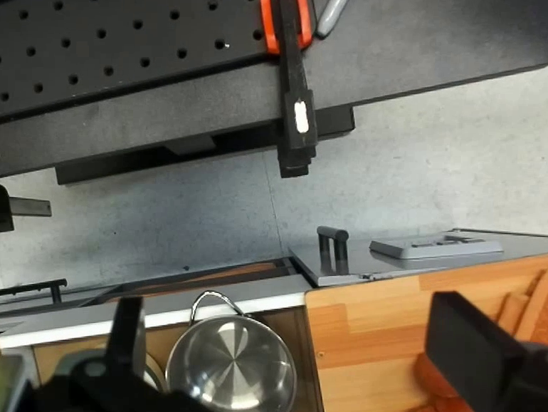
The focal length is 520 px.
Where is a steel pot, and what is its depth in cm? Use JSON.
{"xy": [239, 356], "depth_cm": 53.7}
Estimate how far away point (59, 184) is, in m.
1.123
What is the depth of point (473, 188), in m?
1.037
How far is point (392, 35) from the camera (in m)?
0.342
